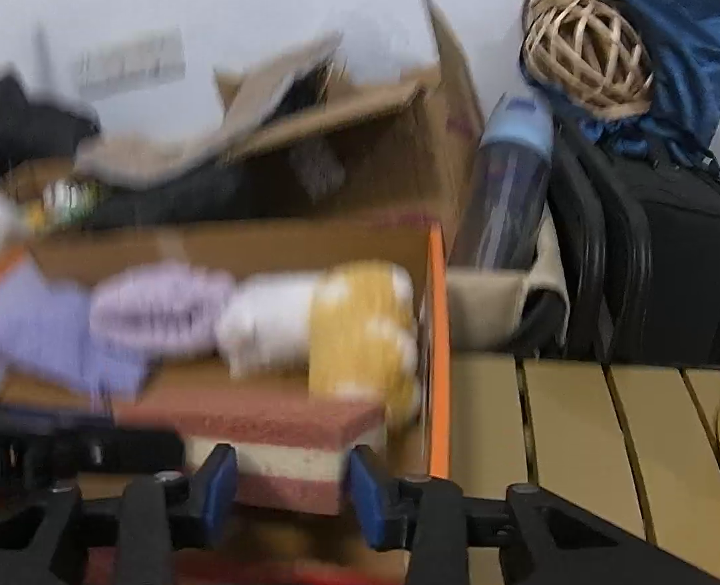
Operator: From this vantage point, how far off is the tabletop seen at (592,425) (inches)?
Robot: It's roughly 9.7 inches from the lens.
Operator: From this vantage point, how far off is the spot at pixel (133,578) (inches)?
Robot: It's roughly 2.1 inches from the lens.
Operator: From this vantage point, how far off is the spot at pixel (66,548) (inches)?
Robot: It's roughly 2.4 inches from the lens.
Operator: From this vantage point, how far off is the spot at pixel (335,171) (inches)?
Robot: It's roughly 18.0 inches from the lens.
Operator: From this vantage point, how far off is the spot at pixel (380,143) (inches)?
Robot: It's roughly 17.3 inches from the lens.
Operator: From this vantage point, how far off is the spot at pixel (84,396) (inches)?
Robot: It's roughly 10.9 inches from the lens.
